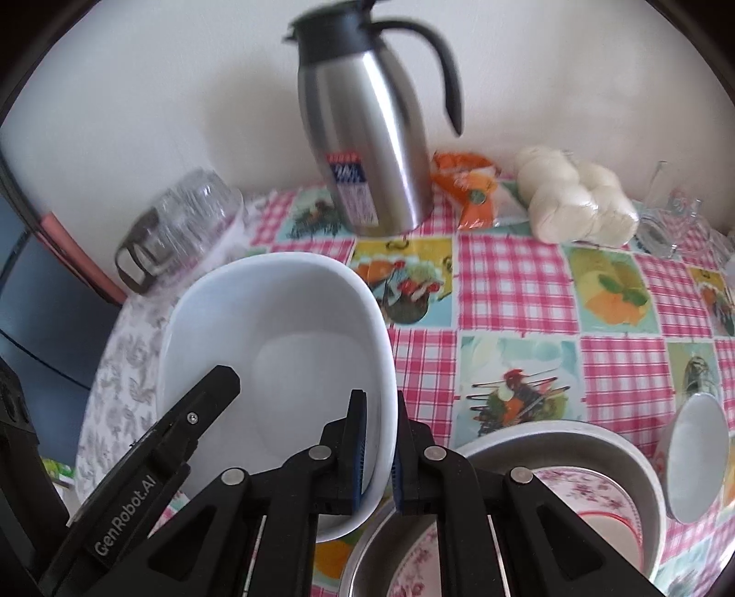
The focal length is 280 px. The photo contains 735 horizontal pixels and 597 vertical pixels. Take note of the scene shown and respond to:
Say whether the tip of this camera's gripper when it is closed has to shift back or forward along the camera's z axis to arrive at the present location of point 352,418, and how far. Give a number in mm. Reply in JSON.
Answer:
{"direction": "back", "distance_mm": 37}

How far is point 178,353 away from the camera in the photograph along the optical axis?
0.11 meters

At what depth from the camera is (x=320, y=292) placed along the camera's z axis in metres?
0.12

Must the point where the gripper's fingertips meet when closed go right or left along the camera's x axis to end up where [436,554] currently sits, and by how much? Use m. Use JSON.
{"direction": "right", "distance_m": 0.039}

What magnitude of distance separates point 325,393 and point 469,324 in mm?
158

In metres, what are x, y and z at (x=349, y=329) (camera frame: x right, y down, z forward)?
(-0.011, 0.003, 0.136)

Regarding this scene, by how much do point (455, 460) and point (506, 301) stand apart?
0.694 ft

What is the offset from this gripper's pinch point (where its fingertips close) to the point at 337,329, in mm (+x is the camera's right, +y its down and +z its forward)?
(-19, -34, 11)

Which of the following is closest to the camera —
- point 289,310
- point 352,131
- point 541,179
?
point 289,310

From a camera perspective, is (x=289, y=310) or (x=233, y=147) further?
(x=233, y=147)

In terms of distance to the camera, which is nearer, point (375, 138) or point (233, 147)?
point (375, 138)

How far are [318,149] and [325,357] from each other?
0.22m

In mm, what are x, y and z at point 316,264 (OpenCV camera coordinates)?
(-22, -23, 108)

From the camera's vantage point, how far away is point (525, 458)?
0.14 metres

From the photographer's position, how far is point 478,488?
0.195ft

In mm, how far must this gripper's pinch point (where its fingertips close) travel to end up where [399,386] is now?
110

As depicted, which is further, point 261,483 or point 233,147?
point 233,147

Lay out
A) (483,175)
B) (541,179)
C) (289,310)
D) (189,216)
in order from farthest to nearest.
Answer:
(189,216), (483,175), (541,179), (289,310)

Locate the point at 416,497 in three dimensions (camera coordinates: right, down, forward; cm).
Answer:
(1.1, 4.5, 6.3)

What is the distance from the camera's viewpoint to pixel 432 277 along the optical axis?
28.2 centimetres

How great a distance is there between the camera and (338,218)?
365 millimetres

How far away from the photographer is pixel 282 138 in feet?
1.25

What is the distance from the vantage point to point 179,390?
0.11 meters

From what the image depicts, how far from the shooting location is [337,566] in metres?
0.17

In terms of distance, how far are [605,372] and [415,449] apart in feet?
0.75

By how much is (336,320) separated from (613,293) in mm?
290

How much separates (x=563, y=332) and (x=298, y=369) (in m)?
0.23
